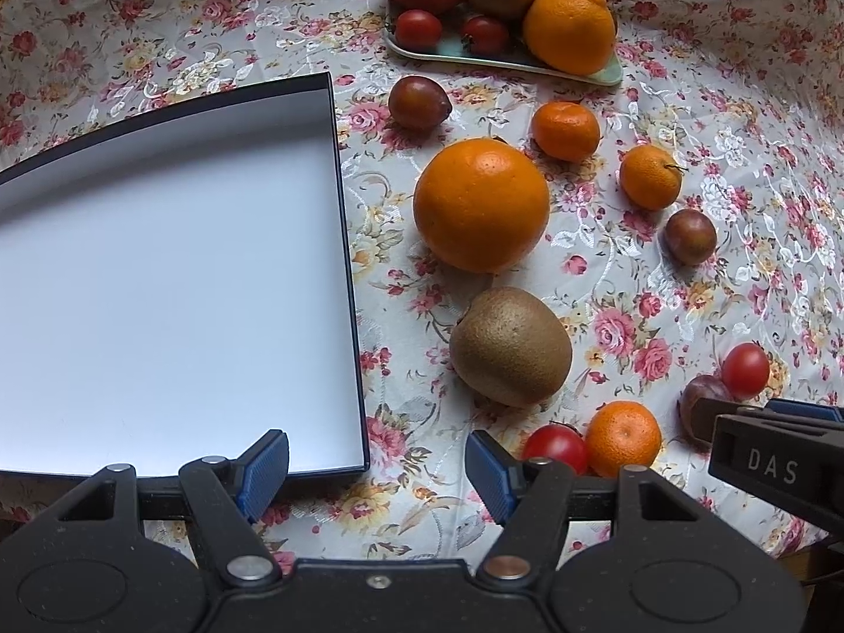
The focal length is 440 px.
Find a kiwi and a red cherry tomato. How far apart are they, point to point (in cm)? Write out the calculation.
Kiwi: pixel (511, 348), depth ~ 17.5 cm
Red cherry tomato: pixel (556, 440), depth ~ 18.7 cm
Difference across the image ~ 5.1 cm
Depth difference = 18.7 - 17.5 = 1.2 cm
Distance = sqrt(difference across the image**2 + depth difference**2) = sqrt(5.1**2 + 1.2**2) = 5.2 cm
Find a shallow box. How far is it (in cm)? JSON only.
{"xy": [144, 295], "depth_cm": 22.6}
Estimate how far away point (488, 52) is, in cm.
25.3
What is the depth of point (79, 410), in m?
0.213
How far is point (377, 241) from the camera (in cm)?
23.2
